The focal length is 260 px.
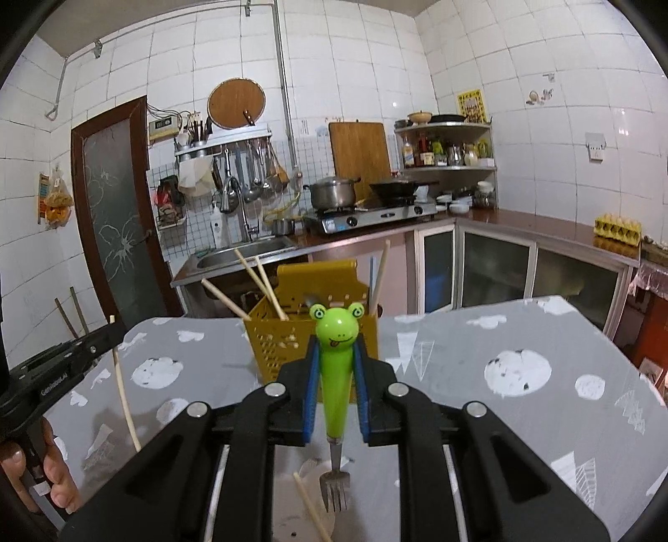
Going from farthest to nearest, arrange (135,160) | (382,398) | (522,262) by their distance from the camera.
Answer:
(135,160), (522,262), (382,398)

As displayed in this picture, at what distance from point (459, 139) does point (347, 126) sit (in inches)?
34.14

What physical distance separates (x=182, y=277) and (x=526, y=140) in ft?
7.079

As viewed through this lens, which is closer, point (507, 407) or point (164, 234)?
point (507, 407)

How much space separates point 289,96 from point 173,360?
1651mm

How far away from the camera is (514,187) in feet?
4.689

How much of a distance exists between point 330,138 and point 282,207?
0.583m

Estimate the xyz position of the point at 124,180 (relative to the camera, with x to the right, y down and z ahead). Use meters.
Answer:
(-1.337, -0.592, 1.145)

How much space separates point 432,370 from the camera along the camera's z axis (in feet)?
1.079

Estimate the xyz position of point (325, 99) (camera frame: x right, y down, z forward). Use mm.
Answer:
(-62, -1205, 1477)

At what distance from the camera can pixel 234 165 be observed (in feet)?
4.432

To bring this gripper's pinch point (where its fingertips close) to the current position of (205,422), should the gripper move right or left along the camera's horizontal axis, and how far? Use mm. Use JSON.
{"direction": "left", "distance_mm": 40}

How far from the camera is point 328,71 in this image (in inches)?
55.70

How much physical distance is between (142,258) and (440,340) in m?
1.716

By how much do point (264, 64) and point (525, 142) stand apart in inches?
71.98

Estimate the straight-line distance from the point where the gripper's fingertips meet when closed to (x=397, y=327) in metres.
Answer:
0.335

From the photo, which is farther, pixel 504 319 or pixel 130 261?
pixel 130 261

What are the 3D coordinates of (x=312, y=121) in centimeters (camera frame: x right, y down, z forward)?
(-14.6, -101.7, 149.4)

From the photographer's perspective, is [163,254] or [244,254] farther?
[163,254]

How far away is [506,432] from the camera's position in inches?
2.04

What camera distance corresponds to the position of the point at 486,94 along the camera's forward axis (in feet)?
4.302

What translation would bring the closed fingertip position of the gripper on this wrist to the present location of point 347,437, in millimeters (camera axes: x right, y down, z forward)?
(13, 150, 122)

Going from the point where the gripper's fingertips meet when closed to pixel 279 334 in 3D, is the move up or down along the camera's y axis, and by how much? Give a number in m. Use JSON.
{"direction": "down", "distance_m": 0.032}

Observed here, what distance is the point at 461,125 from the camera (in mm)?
1418

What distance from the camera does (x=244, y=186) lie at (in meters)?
1.398

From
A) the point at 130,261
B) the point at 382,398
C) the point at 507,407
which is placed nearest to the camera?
the point at 382,398

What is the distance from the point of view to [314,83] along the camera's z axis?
1.411 m
